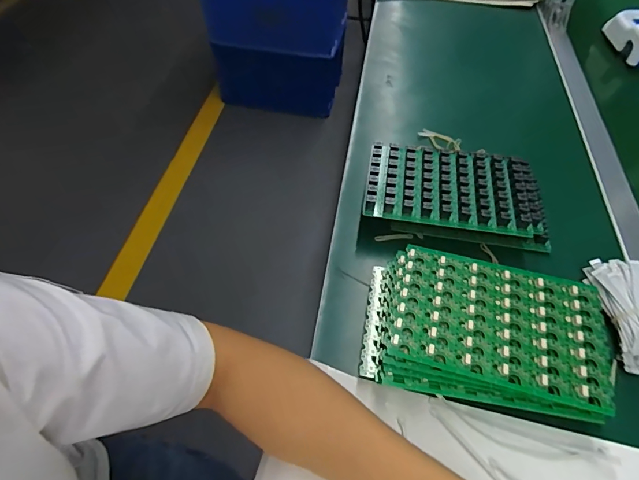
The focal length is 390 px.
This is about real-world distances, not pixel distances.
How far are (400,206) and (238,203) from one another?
153.9cm

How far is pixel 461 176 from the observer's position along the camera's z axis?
463mm

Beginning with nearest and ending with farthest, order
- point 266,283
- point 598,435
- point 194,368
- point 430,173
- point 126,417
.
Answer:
point 126,417, point 194,368, point 598,435, point 430,173, point 266,283

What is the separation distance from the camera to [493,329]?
0.349m

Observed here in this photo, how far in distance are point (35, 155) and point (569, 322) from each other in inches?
76.58

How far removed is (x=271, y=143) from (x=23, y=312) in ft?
5.610

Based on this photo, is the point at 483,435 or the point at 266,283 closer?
the point at 483,435

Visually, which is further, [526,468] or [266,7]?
[266,7]

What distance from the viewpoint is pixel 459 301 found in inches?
14.40

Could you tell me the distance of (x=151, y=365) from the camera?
29.4 cm

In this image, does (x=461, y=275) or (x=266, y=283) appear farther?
(x=266, y=283)

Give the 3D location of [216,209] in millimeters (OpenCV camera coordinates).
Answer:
(-505, -151, 1886)

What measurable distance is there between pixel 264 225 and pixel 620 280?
162.5cm

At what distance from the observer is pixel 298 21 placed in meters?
1.488

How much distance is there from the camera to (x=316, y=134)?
1.787 metres

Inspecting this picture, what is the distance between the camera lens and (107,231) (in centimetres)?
183.8

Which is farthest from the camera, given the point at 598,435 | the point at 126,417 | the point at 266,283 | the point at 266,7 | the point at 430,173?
the point at 266,283

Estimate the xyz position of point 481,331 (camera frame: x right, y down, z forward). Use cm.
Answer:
(14.7, 8.3, 34.9)

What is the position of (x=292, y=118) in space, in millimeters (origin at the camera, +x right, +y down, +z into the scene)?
(-125, -563, 1793)

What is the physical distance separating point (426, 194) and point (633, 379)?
0.273 meters

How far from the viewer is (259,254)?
1.908 metres

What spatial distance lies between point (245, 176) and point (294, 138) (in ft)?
1.002

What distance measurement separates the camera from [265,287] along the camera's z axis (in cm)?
188.8
